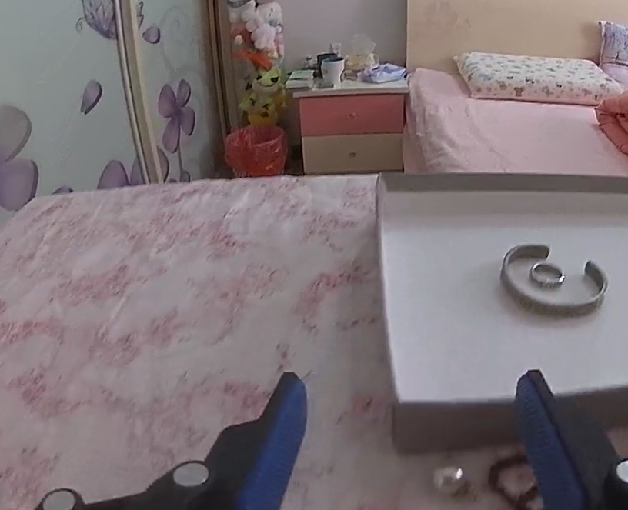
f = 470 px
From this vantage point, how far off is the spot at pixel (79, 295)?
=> 1.0 ft
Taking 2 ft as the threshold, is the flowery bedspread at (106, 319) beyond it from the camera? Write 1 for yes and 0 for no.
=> 0
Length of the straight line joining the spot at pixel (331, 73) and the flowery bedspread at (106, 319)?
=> 5.9 ft
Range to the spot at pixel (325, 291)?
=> 0.9 ft
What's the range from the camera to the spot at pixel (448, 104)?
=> 5.2 ft
